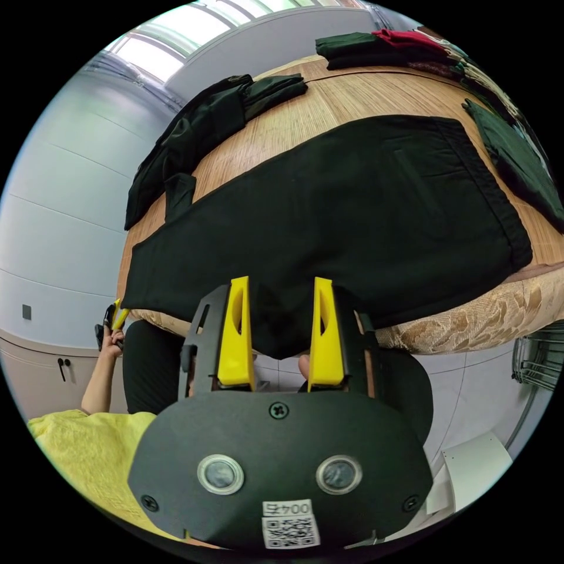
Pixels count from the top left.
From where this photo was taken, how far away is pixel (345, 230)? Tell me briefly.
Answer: 19.6 cm, roughly.
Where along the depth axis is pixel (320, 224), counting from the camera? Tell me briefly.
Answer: Its depth is about 21.3 cm.
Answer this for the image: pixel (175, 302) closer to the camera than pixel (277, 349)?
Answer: No
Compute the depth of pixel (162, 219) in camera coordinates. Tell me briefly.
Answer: 53.3 cm or so.
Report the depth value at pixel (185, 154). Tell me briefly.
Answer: 44.7 cm or so.
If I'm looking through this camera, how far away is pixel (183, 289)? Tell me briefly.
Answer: 33.0 cm.
